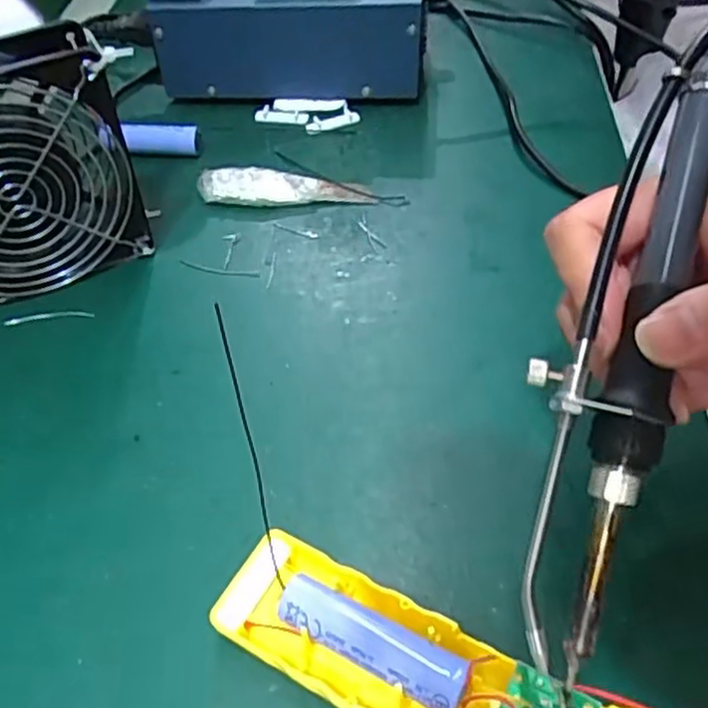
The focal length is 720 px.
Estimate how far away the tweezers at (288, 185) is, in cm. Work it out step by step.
Edges: (202, 197), (404, 199)
Physical size across the line of sight ≈ 12.4 cm
Size in the image = √((404 − 202)² + (199 − 197)²) = 202 px
Distance from the camera = focal length × physical size ÷ size in the image = 720 × 12.4 ÷ 202 = 44.2 cm
